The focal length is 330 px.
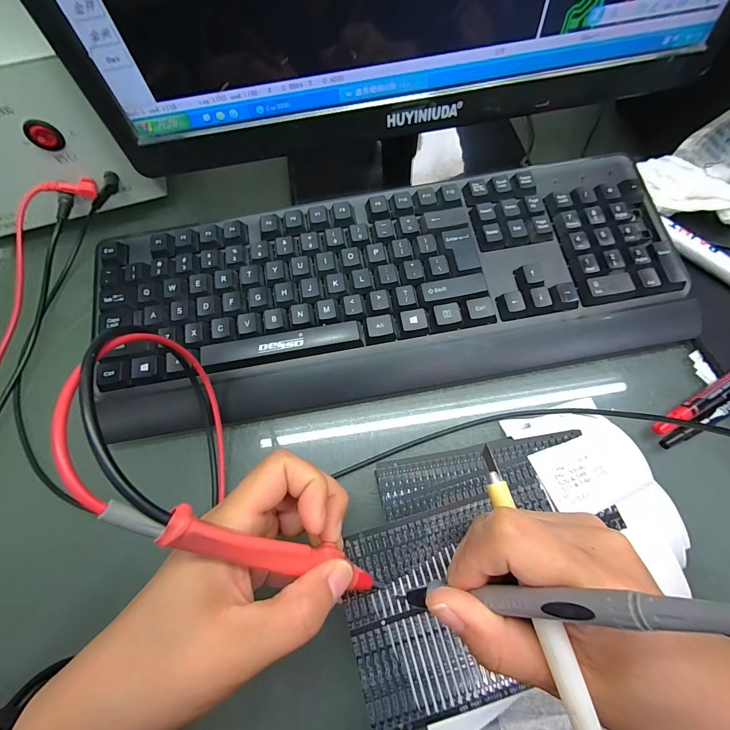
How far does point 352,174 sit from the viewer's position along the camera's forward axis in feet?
1.056

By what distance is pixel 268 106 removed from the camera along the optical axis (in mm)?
231

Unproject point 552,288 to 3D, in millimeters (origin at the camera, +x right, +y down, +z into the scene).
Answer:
(135, -56, 237)

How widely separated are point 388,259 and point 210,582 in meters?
0.216

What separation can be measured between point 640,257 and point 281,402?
28.2 centimetres

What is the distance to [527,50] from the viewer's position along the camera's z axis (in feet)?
0.732

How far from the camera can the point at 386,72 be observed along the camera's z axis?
224mm

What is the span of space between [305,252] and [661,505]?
282 millimetres

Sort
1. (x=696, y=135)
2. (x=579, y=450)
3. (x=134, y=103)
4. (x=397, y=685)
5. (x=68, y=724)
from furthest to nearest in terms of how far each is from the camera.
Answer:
(x=696, y=135), (x=134, y=103), (x=579, y=450), (x=397, y=685), (x=68, y=724)

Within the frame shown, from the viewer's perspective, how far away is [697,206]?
27.3 centimetres

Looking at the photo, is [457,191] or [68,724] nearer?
[68,724]

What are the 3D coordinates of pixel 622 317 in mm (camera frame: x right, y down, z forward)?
(187, -35, 238)

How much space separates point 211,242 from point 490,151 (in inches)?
16.12

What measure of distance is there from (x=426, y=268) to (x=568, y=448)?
0.151 m

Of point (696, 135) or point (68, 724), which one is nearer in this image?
point (68, 724)

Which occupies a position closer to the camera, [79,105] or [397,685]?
[397,685]

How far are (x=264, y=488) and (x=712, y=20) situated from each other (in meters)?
0.413

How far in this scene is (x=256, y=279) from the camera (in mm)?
245

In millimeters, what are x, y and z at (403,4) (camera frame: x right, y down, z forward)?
(60, -574, 519)

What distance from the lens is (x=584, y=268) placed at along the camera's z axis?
238mm

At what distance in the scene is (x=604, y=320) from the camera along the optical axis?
238 millimetres

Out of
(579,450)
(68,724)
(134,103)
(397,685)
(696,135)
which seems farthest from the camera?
(696,135)

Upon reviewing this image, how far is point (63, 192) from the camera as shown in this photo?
0.278 metres
